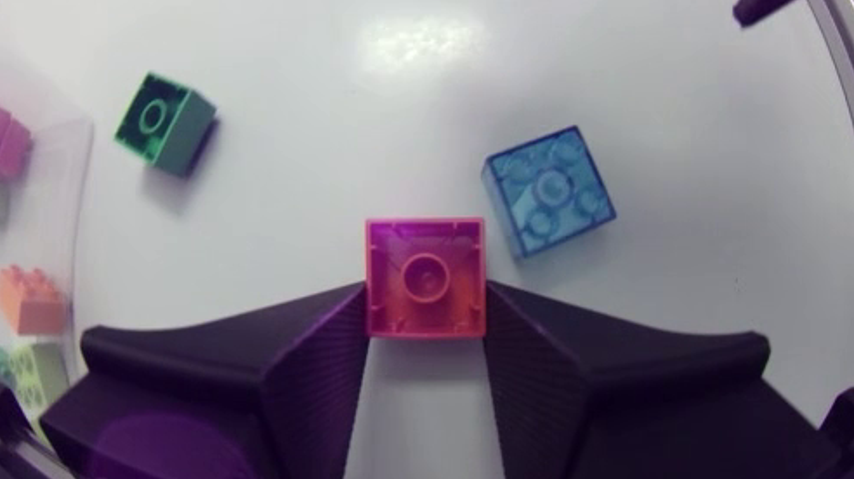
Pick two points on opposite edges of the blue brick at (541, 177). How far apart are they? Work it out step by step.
Physical size ≈ 3.0 cm
Endpoints: (527, 142), (565, 237)
Apparent size = √((565 - 527)² + (237 - 142)²) = 102 px
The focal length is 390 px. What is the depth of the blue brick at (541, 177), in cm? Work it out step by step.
Depth = focal length · physical size / apparent size = 390 · 3.0 / 102 = 11.5 cm
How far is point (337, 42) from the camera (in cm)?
14.8
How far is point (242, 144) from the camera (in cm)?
13.9
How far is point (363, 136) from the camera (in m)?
0.137
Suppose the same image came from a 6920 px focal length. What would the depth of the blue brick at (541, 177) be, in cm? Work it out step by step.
Depth = focal length · physical size / apparent size = 6920 · 3.0 / 102 = 203.5 cm
